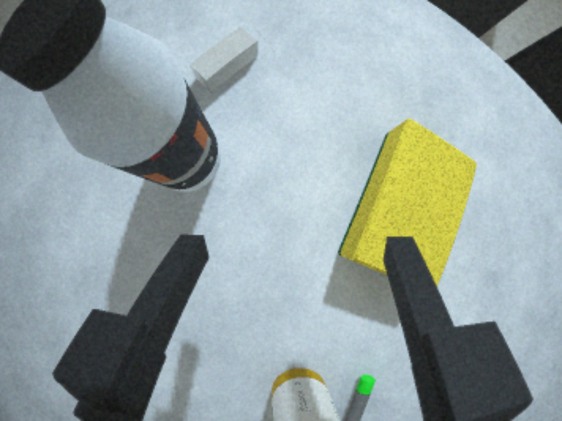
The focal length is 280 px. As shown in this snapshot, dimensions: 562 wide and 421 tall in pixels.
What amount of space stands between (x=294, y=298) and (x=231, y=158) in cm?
11.2

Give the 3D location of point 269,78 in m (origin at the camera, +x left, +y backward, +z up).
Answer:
(0.012, -0.203, 0.104)

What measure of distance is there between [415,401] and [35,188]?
404 millimetres

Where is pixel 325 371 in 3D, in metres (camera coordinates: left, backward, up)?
(-0.033, -0.196, -0.129)

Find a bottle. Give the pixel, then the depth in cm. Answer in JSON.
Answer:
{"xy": [108, 85], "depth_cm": 6.3}

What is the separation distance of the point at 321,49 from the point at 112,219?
0.706ft

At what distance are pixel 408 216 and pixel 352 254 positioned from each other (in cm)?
4.4

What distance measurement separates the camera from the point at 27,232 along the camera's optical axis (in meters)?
0.19

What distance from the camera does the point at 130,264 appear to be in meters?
0.19

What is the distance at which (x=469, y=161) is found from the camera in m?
0.17

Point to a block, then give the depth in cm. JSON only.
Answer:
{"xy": [224, 59], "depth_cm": 18.0}

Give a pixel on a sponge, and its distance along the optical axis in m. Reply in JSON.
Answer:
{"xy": [411, 199], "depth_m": 0.165}

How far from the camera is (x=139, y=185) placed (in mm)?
195

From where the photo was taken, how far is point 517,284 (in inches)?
8.21

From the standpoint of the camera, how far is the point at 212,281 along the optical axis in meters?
0.20

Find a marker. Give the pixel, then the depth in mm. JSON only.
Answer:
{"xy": [359, 404], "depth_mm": 183}

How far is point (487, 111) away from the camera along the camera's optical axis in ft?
0.70

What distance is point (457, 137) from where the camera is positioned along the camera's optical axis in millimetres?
210
